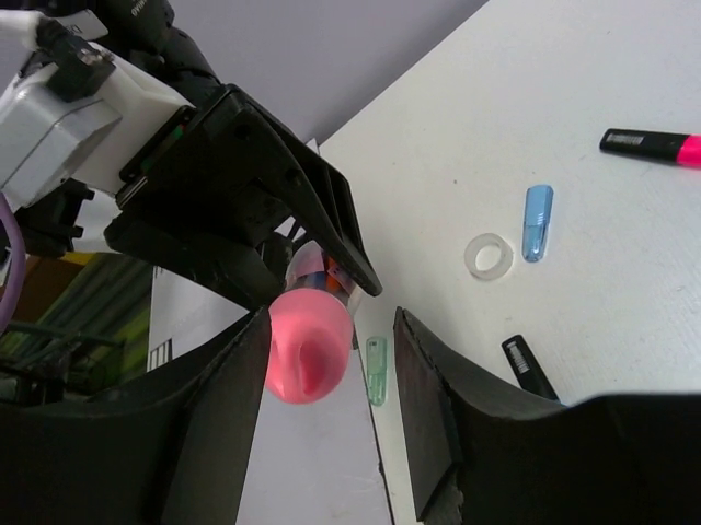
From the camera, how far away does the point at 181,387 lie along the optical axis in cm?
7.9

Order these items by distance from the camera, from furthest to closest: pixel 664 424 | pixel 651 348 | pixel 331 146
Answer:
pixel 331 146 > pixel 651 348 > pixel 664 424

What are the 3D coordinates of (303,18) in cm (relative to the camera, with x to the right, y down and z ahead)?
(-7.0, -37.5, 63.5)

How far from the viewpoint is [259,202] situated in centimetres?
24.9

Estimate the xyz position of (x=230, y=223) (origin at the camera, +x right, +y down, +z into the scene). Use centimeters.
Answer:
(-7.0, -2.6, 25.0)

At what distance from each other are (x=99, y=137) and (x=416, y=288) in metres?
0.431

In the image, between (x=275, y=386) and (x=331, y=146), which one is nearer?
(x=275, y=386)

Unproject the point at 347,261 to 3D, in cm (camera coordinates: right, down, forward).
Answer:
(-0.2, -0.4, 22.8)

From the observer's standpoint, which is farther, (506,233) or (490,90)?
(490,90)

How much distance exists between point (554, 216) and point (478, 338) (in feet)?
0.513

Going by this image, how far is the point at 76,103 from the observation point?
15.2 centimetres

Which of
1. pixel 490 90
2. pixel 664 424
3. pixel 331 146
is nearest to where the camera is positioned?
pixel 664 424

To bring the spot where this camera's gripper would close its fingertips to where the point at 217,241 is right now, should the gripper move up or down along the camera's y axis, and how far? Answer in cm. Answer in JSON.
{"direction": "up", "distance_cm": 3.2}

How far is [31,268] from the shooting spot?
4.074m

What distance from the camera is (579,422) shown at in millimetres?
37

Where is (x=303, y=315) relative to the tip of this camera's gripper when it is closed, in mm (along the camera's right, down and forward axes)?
(-12, 2, 21)

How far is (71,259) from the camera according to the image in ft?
13.556

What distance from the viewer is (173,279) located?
3.383 feet

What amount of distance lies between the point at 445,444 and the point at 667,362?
382 mm

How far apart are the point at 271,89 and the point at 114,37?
55.1 cm

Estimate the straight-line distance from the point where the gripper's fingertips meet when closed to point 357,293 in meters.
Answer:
0.094

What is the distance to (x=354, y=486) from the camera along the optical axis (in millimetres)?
520

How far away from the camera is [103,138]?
178 mm

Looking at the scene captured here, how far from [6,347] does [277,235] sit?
15.124 ft

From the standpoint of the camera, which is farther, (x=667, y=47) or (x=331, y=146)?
(x=331, y=146)

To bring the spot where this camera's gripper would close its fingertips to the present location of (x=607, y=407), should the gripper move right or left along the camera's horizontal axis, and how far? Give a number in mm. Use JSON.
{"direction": "right", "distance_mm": 27}

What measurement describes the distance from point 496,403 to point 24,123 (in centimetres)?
16.7
